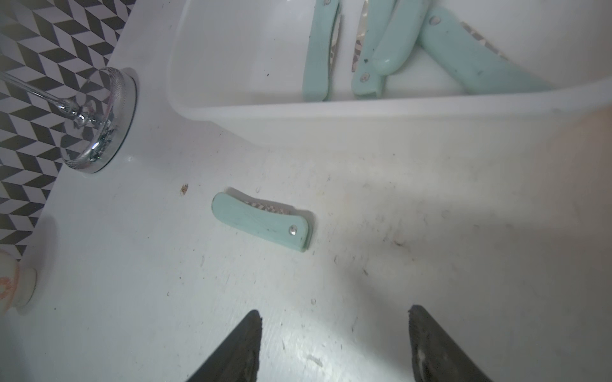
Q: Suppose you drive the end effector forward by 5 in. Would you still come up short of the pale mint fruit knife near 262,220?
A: no
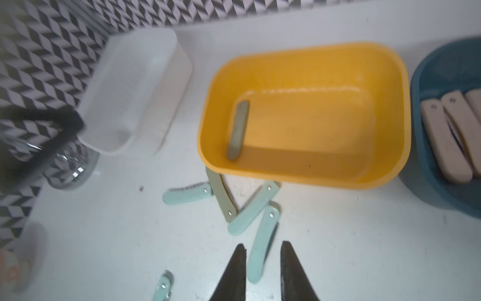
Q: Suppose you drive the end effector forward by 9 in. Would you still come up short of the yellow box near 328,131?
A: no
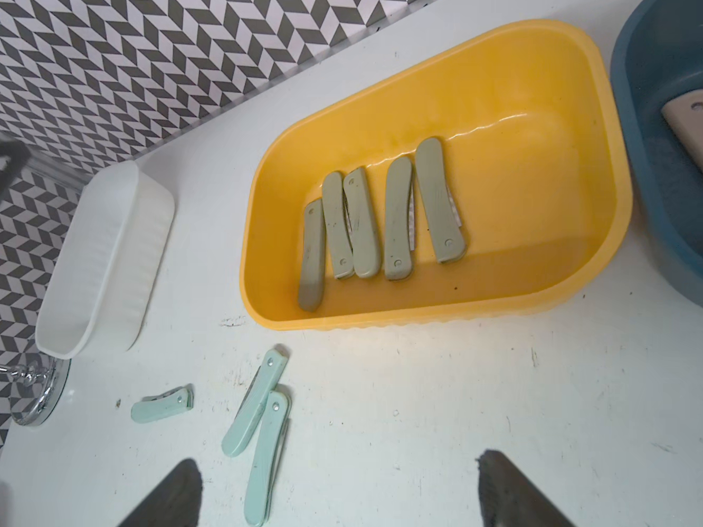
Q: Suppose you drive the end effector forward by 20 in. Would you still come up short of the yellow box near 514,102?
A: no
